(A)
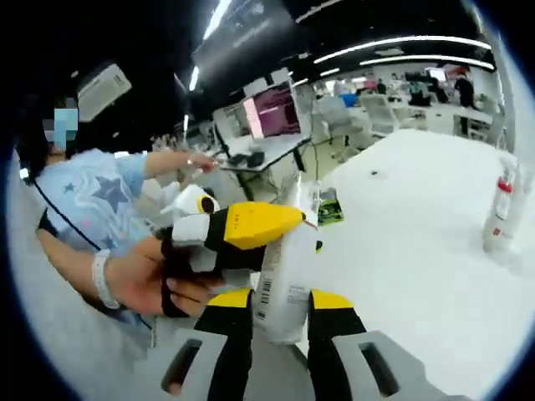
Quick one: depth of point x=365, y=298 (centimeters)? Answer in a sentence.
I'd estimate 22 cm.
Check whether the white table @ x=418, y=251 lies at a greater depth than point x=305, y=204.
Yes
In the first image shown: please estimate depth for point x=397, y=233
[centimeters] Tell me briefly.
Depth: 30 cm.
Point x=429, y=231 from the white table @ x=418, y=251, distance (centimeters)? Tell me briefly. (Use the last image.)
Around 6 cm.
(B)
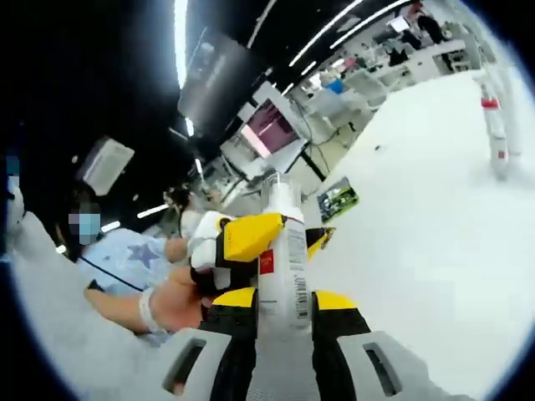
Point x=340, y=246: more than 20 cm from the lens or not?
Yes
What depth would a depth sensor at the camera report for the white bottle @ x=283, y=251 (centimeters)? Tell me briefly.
Estimated at 10 cm.
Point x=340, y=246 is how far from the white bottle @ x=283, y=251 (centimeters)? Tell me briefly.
Close to 28 cm.
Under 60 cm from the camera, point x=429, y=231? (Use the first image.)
Yes
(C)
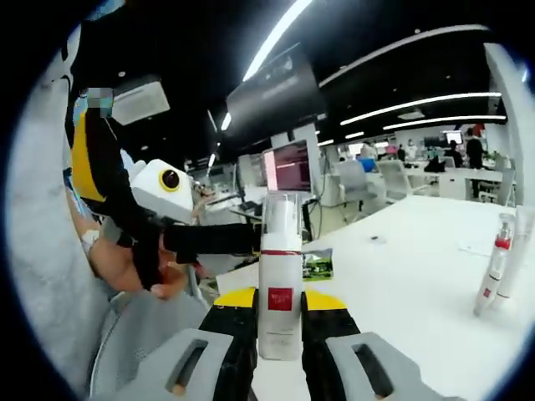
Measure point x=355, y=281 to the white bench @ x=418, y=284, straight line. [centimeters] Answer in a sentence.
I'd say 15 cm.
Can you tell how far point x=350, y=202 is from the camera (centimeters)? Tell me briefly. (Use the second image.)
Estimated at 42 cm.
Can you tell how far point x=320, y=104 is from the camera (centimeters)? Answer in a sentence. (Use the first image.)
Its depth is about 240 cm.
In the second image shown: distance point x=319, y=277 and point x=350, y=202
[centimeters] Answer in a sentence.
That's roughly 20 cm.
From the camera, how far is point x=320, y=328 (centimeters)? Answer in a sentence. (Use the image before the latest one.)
It's 6 cm away.
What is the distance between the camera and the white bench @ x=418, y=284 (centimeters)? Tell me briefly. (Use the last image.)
26 cm or so.
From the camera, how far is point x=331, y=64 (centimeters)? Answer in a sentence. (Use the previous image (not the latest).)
It's about 369 cm away.
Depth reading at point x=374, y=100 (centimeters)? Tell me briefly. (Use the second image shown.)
Maybe 148 cm.
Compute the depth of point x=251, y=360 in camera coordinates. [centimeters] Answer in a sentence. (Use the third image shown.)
The camera is 6 cm from point x=251, y=360.
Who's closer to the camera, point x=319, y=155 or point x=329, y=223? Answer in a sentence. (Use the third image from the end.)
The nearer one is point x=329, y=223.
